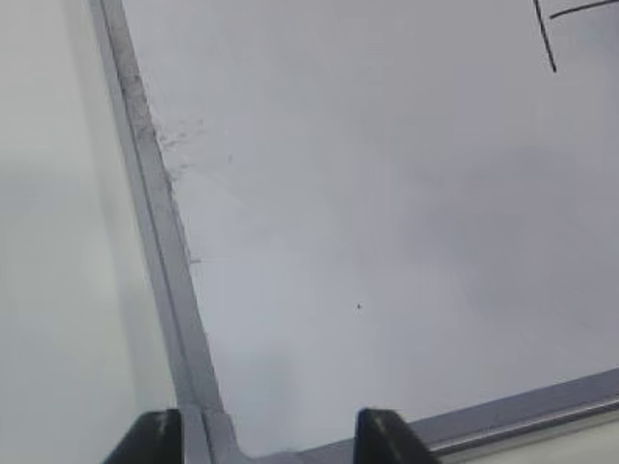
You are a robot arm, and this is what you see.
Prompt: whats closer to the camera the point at (x=364, y=303) or the point at (x=24, y=74)
Response: the point at (x=364, y=303)

Prompt: does the camera sit more than 10 inches from the point at (x=288, y=189)
True or false?
Response: true

Prompt: how far the point at (x=132, y=50) from the point at (x=288, y=189)
In inches, please. Roughly is fine.
Response: roughly 5 inches

Prompt: What distance is the point at (x=132, y=50) from the camera at? In inches, please. Roughly is fine.
Response: roughly 16 inches

Prompt: What depth would a depth sensor at the camera report for the point at (x=268, y=169)? In inches, please. Roughly is fine.
Response: roughly 15 inches

Prompt: How far from the point at (x=364, y=303) is the point at (x=24, y=74)? In inches, please. Roughly is fine.
Response: roughly 9 inches

